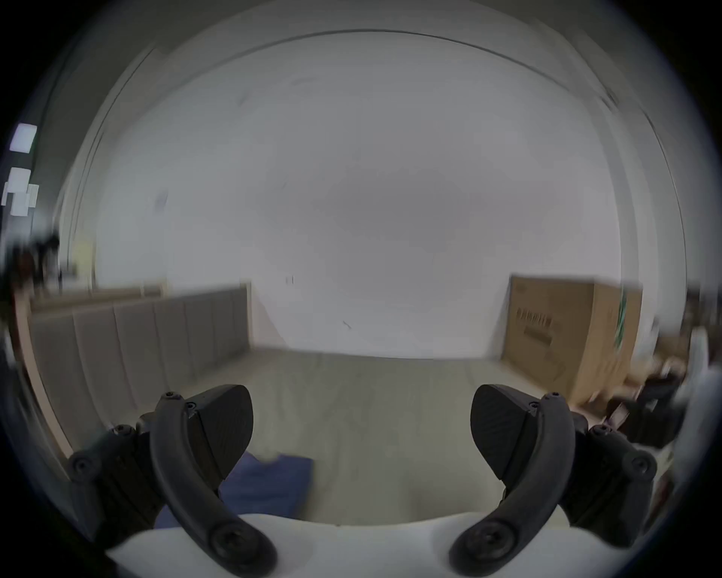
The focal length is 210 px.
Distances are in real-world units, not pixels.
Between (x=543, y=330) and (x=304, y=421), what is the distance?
3.429 ft

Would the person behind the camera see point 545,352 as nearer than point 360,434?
No

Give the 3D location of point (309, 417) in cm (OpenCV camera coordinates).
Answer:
(-15.2, 37.5, 54.8)

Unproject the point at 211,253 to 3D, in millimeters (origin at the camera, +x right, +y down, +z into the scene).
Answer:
(-984, -241, 1172)

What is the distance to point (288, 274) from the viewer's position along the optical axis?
3.745 feet

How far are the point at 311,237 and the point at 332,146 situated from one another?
566 millimetres

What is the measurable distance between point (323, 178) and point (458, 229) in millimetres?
792

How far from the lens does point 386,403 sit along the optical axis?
2.063 ft

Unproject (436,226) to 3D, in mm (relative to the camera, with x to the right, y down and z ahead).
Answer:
(400, -336, 1059)

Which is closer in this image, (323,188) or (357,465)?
(357,465)

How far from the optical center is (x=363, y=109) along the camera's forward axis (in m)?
1.020

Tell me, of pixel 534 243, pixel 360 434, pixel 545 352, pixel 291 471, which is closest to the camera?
pixel 291 471

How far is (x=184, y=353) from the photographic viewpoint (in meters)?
0.601

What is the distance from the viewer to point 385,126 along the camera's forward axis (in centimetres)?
102.1

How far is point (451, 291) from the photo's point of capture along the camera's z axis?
3.545ft

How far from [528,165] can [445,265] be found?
93.4 centimetres

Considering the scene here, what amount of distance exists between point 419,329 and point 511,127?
1.494 m

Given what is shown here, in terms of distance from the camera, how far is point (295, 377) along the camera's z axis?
0.803 m

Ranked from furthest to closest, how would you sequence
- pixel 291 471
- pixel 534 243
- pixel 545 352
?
pixel 534 243
pixel 545 352
pixel 291 471

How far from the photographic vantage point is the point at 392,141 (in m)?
1.029

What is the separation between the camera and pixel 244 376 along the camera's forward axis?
0.761m

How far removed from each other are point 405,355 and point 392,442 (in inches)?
25.27
